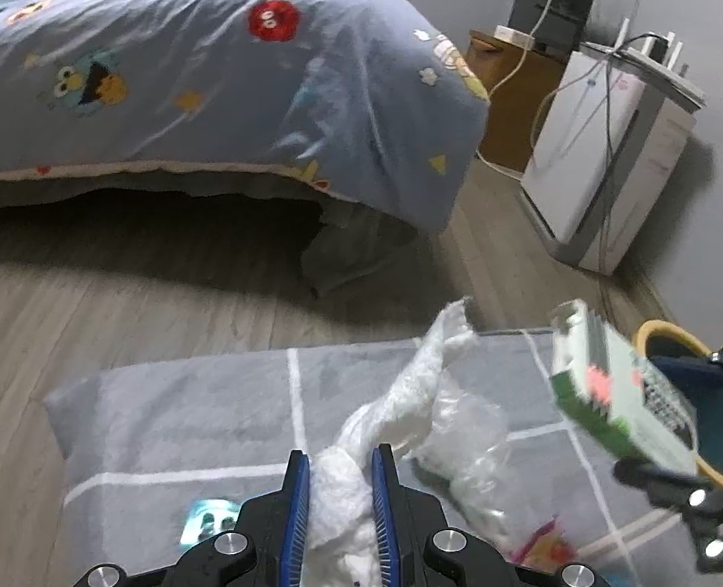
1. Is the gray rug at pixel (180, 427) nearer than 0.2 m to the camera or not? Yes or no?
no
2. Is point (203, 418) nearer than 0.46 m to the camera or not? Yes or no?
yes
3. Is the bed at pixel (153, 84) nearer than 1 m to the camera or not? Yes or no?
yes
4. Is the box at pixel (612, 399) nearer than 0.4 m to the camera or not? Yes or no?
yes
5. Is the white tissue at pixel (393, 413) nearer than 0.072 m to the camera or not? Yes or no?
no
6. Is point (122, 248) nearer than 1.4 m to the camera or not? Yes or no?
yes
